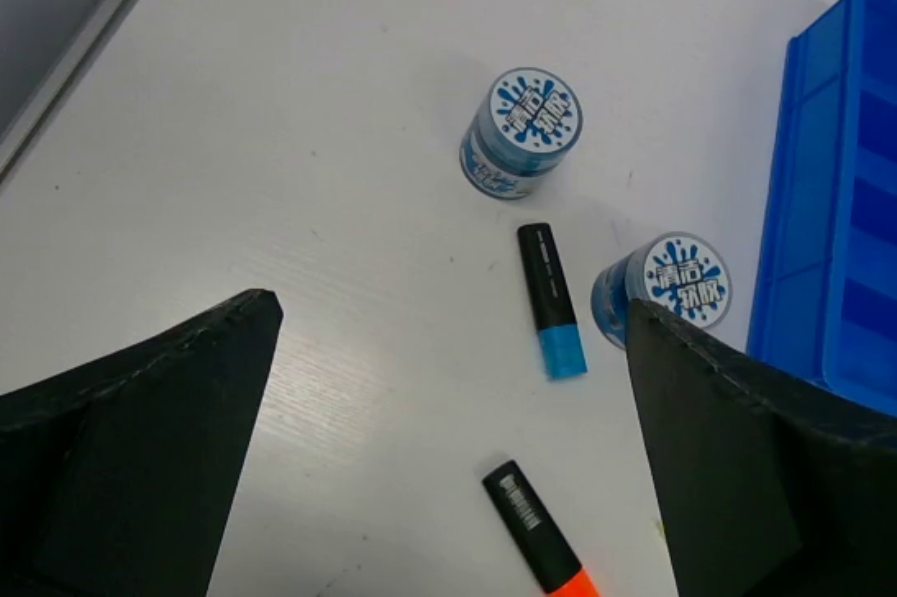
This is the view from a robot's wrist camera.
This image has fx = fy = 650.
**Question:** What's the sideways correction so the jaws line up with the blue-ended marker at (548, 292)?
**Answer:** It comes to 5 centimeters to the right.

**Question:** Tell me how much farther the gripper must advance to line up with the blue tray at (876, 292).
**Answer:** 17 centimeters from the fingertips.

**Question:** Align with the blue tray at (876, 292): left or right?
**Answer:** Right, that's it.

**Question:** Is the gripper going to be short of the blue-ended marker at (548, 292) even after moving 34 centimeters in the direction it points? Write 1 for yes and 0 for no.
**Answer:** 0

